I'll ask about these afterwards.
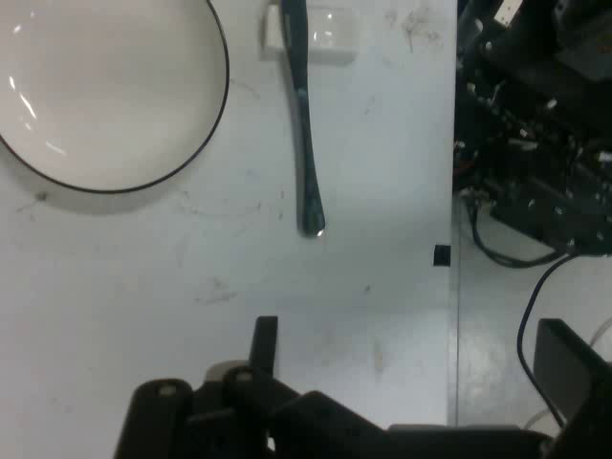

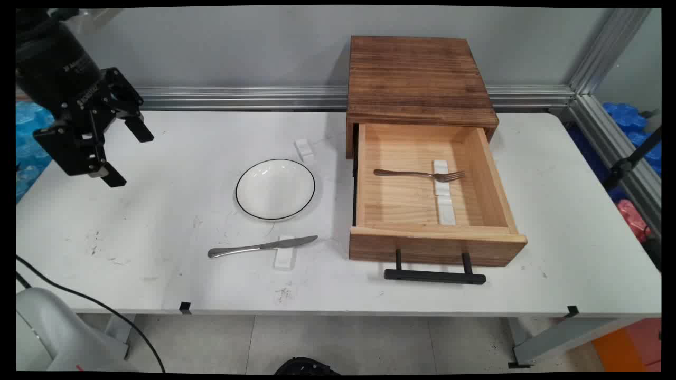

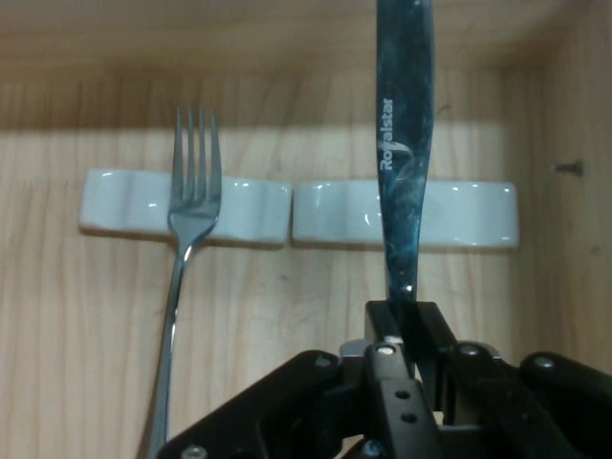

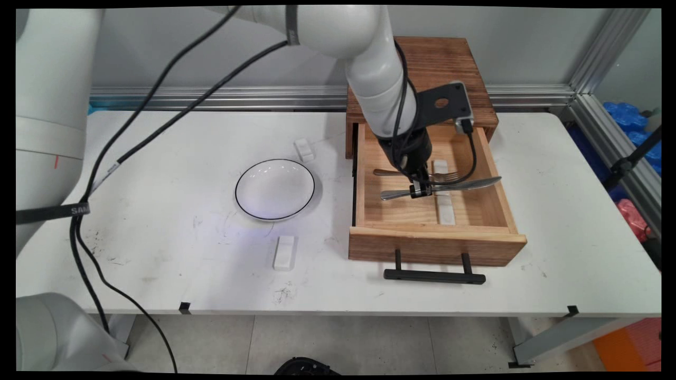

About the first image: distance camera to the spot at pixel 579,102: 76.8 centimetres.
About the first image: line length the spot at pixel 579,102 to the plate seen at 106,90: 60.7 centimetres.
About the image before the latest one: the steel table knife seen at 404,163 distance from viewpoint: 17.6 centimetres.
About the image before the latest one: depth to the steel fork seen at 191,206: 29.2 centimetres.
